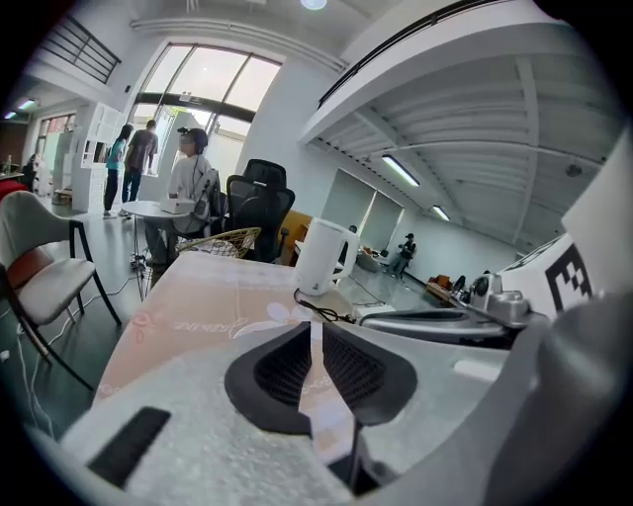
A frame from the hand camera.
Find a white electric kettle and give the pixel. (321, 255)
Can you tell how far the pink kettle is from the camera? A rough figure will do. no pink kettle in this image
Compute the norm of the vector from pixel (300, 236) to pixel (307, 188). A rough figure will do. roughly 128 centimetres
